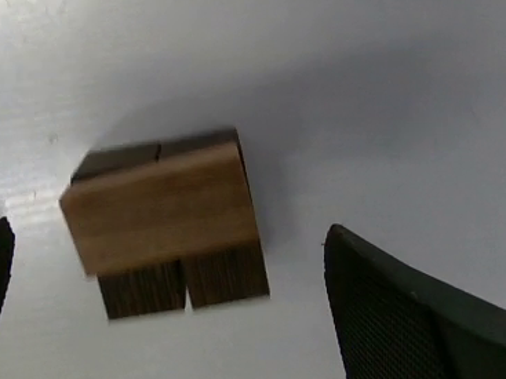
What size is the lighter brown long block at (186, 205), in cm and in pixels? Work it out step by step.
Physical size ~ 5.8 cm
Edge pixels: (72, 235), (249, 189)
Size in the image = sqrt((249 - 72)**2 + (235 - 189)**2) = 183 px
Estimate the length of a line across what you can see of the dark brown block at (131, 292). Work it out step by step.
Physical size ~ 3.1 cm
Edge pixels: (102, 297), (185, 285)
Size in the image = sqrt((185 - 102)**2 + (297 - 285)**2) = 84 px
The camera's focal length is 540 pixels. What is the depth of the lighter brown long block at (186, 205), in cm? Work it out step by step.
Depth = focal length * physical size / size in the image = 540 * 5.8 / 183 = 17.1 cm
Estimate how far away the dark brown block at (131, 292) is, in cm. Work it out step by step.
Depth = focal length * physical size / size in the image = 540 * 3.1 / 84 = 19.9 cm
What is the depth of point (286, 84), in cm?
20.0
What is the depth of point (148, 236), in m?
0.17
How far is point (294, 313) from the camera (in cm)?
23.0
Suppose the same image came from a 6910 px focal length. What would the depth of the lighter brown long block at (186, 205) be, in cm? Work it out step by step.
Depth = focal length * physical size / size in the image = 6910 * 5.8 / 183 = 219.0 cm
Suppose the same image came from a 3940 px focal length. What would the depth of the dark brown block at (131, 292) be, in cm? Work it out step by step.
Depth = focal length * physical size / size in the image = 3940 * 3.1 / 84 = 145.4 cm
